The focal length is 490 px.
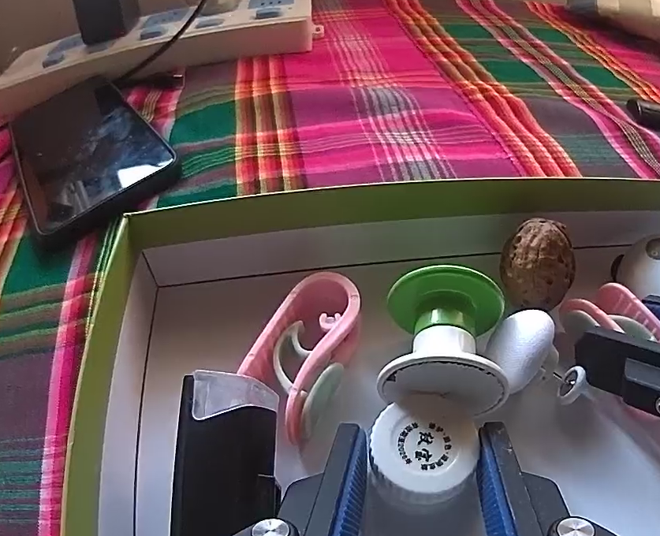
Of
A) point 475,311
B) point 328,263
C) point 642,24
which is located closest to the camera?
point 475,311

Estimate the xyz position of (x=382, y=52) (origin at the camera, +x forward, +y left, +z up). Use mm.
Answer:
(307, -31, 147)

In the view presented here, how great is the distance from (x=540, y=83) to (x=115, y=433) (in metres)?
0.30

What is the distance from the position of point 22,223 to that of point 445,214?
20.0cm

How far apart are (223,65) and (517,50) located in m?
0.21

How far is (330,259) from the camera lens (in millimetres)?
166

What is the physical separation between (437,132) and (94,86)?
225 mm

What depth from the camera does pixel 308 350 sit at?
0.14 metres

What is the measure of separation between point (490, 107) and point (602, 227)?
0.12m

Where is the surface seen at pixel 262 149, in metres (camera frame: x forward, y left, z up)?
(0.223, 0.033, 0.056)

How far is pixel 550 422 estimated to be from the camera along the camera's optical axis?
0.13 metres

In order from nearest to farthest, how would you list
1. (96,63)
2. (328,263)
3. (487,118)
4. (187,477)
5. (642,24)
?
1. (187,477)
2. (328,263)
3. (487,118)
4. (96,63)
5. (642,24)

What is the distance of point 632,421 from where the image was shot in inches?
4.83

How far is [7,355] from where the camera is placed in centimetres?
15.7

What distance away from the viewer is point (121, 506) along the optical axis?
0.359ft

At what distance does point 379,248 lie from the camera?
0.16 metres

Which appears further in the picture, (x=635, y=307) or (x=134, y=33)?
(x=134, y=33)

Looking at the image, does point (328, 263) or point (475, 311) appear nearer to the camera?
point (475, 311)

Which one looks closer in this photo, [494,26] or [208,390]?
[208,390]

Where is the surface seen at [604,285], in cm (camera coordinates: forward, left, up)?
(14.5, -9.2, -0.5)

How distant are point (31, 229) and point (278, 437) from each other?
157mm

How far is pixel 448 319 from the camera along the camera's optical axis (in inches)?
4.88

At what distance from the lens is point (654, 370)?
10.2cm
